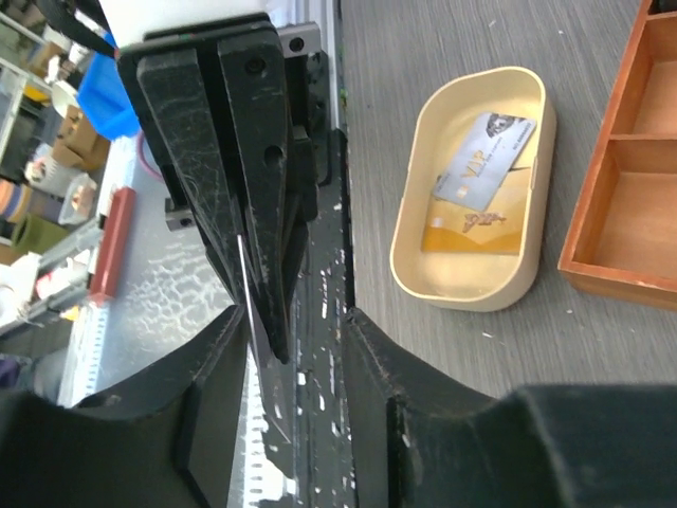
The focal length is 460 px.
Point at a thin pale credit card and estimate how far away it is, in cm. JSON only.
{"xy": [470, 182], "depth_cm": 37.9}
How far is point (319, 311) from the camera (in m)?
0.45
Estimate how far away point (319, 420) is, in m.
0.41
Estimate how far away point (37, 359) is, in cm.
103.1
